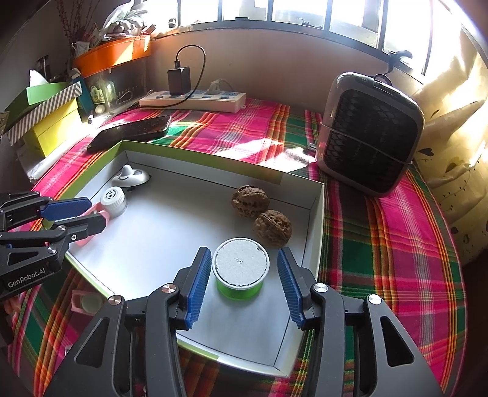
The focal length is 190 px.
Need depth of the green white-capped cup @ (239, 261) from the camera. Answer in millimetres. 106 millimetres from the camera.
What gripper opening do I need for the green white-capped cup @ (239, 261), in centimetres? I'd say 3.2 centimetres.
